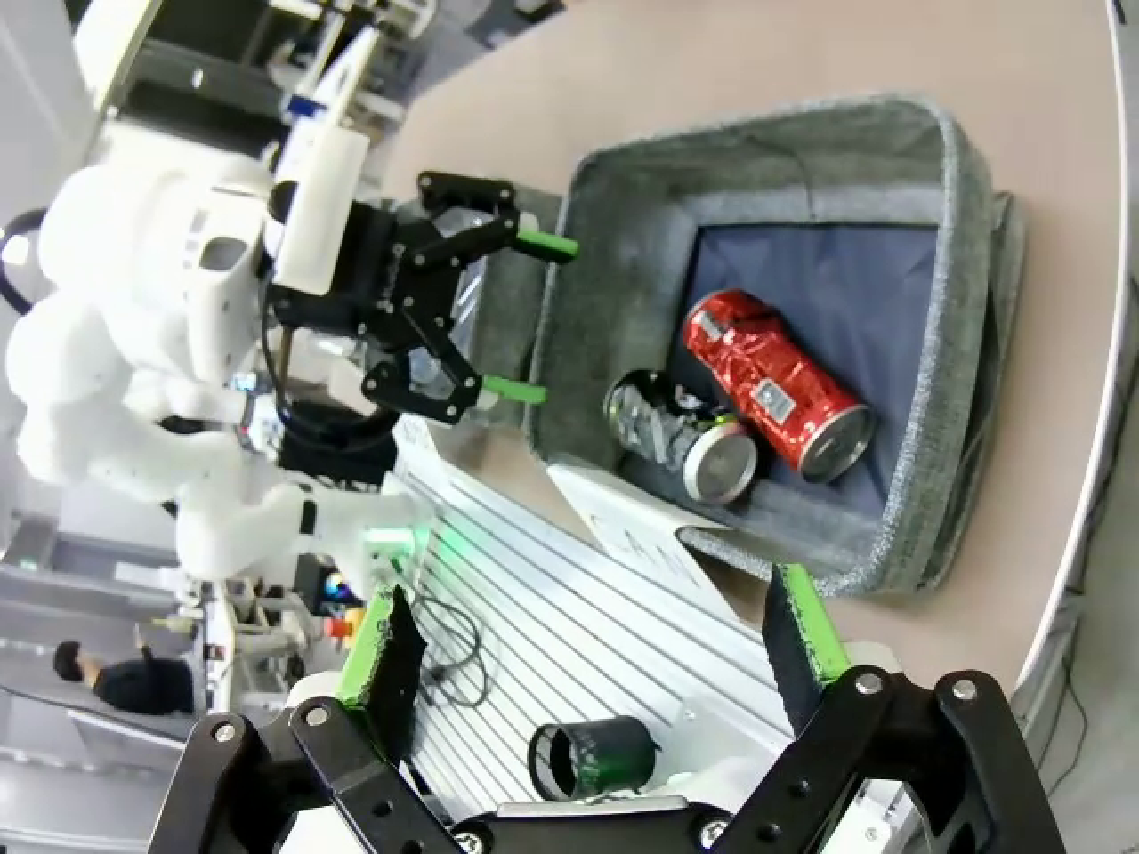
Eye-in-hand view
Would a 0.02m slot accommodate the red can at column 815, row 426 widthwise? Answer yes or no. no
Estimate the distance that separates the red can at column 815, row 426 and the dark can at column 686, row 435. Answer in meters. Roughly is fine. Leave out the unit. 0.09
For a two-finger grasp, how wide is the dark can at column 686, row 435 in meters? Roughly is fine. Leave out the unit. 0.05
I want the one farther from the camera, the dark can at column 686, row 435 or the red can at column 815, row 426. dark can
